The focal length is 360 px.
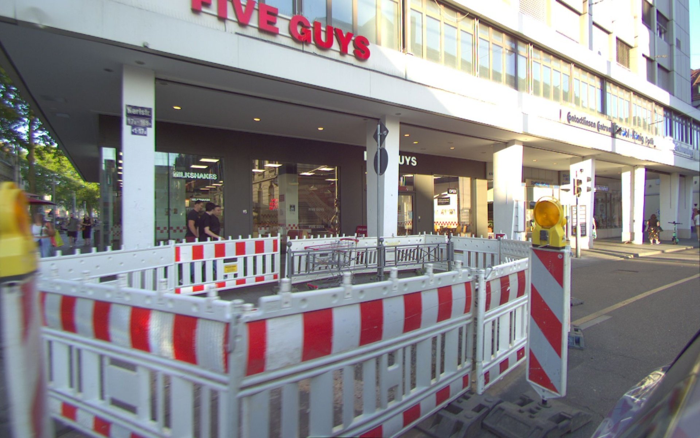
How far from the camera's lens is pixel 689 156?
68.0 feet

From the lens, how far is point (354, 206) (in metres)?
13.5

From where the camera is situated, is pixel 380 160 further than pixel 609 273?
No

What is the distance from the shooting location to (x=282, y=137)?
1192 centimetres

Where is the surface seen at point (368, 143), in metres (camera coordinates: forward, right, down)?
(10.30, 0.66, -1.94)

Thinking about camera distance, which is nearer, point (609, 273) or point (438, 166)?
point (609, 273)

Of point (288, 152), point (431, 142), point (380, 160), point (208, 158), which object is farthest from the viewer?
point (431, 142)

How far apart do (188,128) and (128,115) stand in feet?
13.5

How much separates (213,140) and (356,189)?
5298mm

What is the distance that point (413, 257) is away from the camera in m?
9.84

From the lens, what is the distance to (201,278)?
30.0 feet

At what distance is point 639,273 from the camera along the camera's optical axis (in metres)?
9.41

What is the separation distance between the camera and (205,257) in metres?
6.58

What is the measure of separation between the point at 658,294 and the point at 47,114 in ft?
46.4

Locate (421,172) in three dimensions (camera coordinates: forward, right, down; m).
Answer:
(15.44, 3.25, -1.74)

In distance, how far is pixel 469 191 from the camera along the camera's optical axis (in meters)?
21.8

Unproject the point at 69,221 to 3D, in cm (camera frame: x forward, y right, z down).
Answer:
(1850, -1410, 32)

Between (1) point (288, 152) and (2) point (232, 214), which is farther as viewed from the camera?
(1) point (288, 152)

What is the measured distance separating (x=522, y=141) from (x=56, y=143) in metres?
16.3

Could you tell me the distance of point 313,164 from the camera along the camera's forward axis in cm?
1256

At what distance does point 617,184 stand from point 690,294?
76.9 feet

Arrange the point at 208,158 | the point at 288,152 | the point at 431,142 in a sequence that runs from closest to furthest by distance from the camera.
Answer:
the point at 208,158 < the point at 288,152 < the point at 431,142

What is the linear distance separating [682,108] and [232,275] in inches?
1045
